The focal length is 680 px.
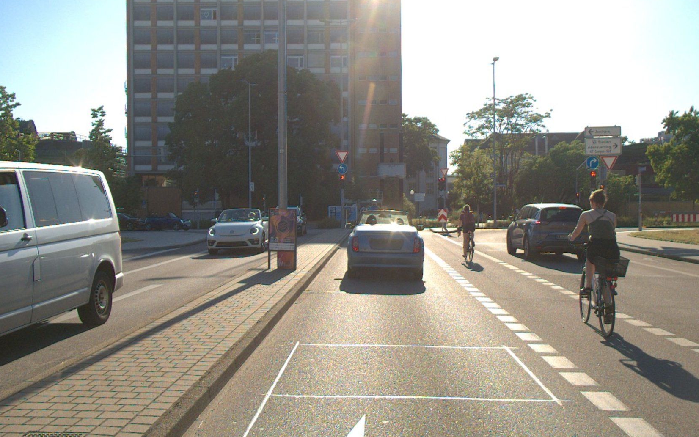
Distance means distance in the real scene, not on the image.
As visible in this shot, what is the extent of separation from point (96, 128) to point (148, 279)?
65.5 feet

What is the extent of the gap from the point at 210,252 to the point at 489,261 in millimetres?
9576

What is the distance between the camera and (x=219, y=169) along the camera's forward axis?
77087mm

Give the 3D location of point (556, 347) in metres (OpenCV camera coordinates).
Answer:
(2.31, 1.37, 7.64)

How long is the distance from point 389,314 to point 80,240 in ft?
13.7

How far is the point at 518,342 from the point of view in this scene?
7767mm

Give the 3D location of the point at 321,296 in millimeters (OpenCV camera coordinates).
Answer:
(-463, 1243, 11424)

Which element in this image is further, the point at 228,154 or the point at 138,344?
the point at 228,154

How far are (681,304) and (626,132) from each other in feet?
76.6

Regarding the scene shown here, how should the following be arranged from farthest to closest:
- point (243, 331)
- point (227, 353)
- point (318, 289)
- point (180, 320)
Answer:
point (318, 289)
point (180, 320)
point (243, 331)
point (227, 353)

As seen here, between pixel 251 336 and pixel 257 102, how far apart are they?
7337 centimetres

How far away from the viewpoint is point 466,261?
19250 millimetres

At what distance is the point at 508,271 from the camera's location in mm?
16610

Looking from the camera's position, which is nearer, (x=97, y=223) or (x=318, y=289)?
(x=97, y=223)

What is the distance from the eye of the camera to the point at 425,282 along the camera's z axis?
544 inches

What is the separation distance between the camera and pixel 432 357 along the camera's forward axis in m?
6.96

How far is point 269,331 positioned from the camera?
806 centimetres

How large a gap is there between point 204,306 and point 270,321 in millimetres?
1381

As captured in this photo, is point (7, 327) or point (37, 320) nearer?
point (7, 327)

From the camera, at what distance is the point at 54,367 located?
5965 millimetres

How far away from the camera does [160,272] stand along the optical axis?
16.0m

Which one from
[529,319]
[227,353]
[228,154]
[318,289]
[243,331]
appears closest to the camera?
[227,353]

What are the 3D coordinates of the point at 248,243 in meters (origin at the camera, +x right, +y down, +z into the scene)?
(-3.28, 0.75, 22.14)
